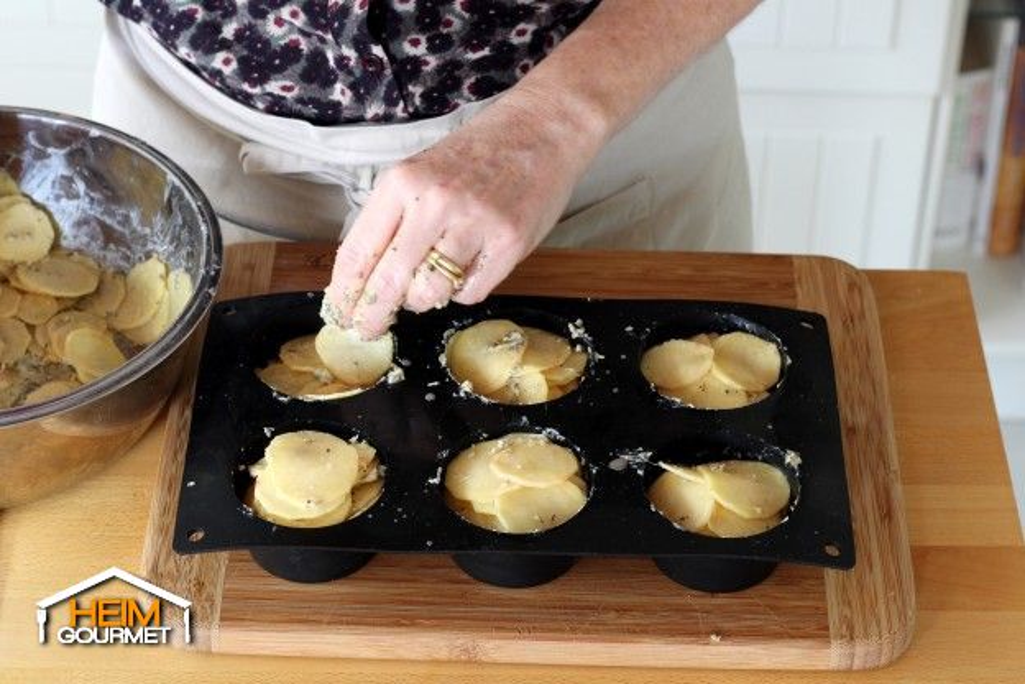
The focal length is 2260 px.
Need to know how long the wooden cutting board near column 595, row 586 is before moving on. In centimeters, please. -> Lengthwise, the wooden cutting board near column 595, row 586 comes in at around 34.0 centimeters.
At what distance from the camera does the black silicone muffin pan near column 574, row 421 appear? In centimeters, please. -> The black silicone muffin pan near column 574, row 421 is at a depth of 106.1 centimeters.
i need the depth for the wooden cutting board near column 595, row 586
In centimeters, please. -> From the viewpoint of this photo, the wooden cutting board near column 595, row 586 is 102.6 centimeters away.
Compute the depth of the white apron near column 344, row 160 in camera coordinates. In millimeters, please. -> The estimated depth of the white apron near column 344, row 160 from the camera is 1169 millimeters.
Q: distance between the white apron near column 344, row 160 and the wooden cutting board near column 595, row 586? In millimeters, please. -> distance from the white apron near column 344, row 160 to the wooden cutting board near column 595, row 586 is roughly 279 millimeters
